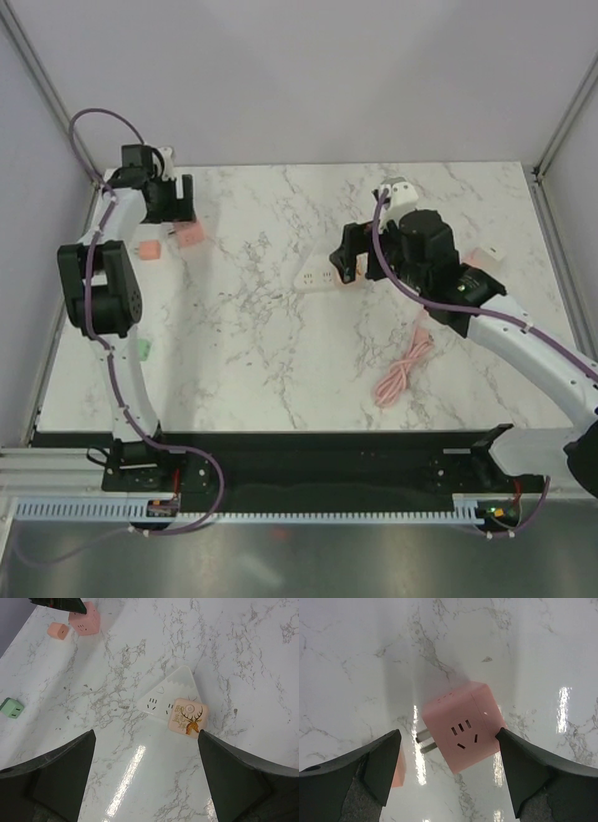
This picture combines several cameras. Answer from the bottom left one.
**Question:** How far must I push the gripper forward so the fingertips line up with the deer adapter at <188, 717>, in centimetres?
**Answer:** 9.7 centimetres along the approach axis.

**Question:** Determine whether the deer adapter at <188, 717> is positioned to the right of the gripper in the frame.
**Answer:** yes

